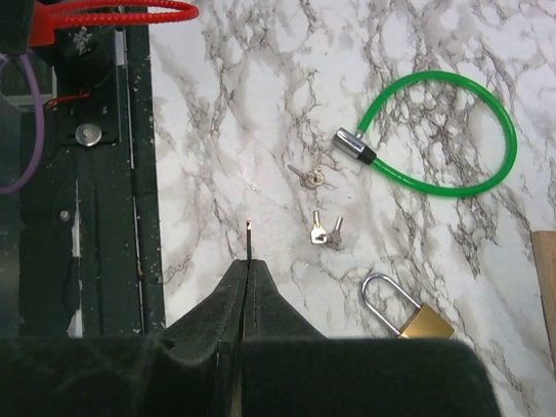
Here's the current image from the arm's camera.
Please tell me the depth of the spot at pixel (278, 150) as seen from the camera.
511 mm
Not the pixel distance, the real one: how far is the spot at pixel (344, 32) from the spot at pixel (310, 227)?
296 mm
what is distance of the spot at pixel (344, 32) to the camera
580 mm
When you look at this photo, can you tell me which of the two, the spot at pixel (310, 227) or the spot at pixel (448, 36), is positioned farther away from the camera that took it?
the spot at pixel (448, 36)
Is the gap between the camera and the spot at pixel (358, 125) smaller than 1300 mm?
yep
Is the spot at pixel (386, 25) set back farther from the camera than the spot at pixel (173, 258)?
yep
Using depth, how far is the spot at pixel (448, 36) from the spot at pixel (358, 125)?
226 mm
